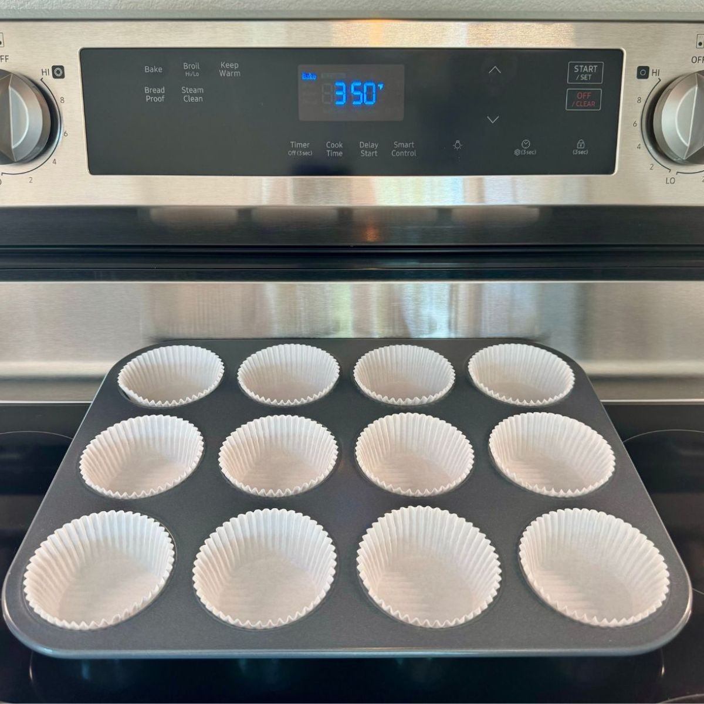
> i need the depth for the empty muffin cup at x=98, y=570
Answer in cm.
57 cm from the camera.
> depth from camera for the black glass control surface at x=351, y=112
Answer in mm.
That's 633 mm.
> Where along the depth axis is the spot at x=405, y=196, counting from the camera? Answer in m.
Estimated at 0.65 m.
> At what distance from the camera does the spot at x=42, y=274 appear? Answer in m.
About 0.69 m from the camera.
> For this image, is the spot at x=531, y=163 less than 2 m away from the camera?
Yes.
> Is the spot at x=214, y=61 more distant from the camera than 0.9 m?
No.
